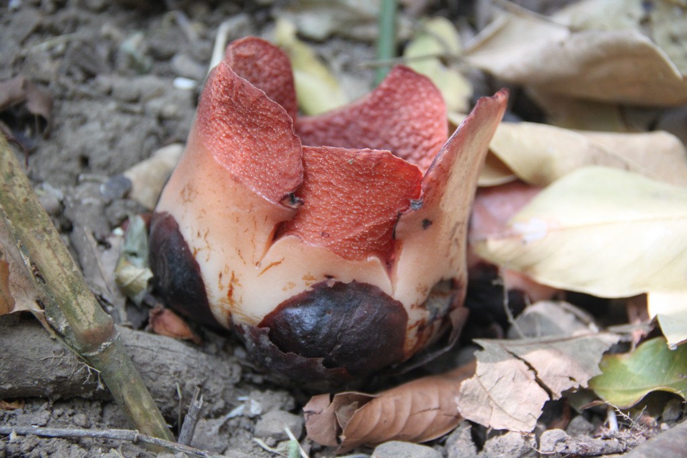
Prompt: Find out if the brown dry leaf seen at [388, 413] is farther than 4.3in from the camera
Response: Yes.

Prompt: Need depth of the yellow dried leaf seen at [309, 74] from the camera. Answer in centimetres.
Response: ~34.7cm.

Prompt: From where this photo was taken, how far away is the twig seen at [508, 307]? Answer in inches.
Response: ~11.2in.

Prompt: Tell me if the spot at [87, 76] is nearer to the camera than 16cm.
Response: No.

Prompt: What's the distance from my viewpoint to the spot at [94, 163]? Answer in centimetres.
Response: ~29.0cm.

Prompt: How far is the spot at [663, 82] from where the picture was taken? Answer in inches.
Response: ~12.3in.

